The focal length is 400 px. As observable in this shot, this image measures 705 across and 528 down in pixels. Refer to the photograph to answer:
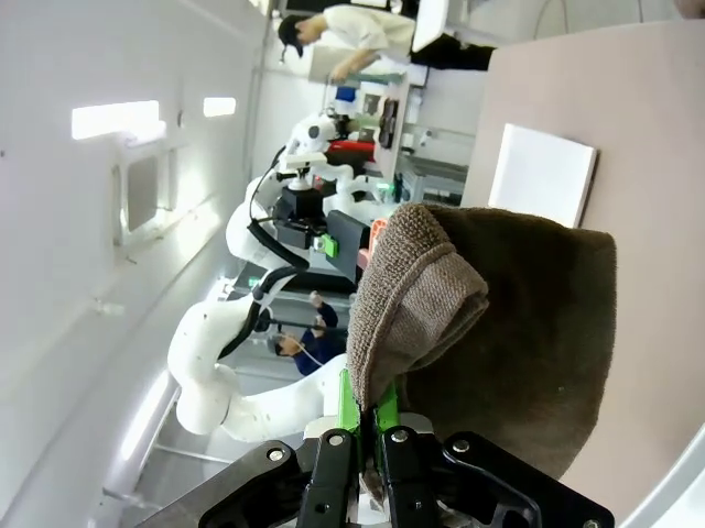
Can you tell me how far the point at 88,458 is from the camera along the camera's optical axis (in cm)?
202.9

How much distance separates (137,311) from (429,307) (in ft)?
10.278

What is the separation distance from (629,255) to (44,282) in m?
2.289

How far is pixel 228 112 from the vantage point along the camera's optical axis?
425.2 centimetres

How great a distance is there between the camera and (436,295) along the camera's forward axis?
11.5 centimetres

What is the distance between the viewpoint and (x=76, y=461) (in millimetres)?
1886

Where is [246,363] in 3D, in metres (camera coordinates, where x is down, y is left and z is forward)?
(0.979, 1.160, 4.196)

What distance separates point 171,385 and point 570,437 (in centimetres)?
376.7

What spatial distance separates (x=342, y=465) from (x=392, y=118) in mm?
2117

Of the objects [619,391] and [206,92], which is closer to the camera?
[619,391]

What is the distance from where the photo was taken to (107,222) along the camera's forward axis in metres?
2.233

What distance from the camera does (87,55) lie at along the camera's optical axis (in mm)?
1634

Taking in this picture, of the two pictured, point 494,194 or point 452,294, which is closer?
point 452,294

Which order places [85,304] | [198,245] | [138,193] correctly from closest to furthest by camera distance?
[85,304] < [138,193] < [198,245]

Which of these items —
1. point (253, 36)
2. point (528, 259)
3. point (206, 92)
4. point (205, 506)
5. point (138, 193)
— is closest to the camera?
point (205, 506)

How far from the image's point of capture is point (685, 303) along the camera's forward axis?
24.7cm

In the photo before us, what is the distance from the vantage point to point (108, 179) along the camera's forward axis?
2166mm

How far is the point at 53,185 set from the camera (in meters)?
1.634

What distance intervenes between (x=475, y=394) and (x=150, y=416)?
3403 millimetres

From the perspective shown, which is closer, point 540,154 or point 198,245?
point 540,154

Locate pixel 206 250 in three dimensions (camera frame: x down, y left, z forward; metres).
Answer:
(-0.256, 1.616, 4.240)

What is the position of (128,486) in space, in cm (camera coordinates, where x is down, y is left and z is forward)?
(162.9, 171.5, 242.4)

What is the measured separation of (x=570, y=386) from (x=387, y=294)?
0.110 meters
